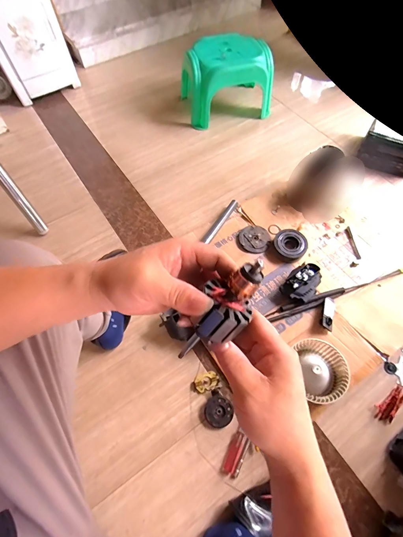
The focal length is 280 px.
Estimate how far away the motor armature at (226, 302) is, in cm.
23.9
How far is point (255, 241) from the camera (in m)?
0.924
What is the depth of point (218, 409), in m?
0.686
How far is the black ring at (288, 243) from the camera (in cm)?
90.1
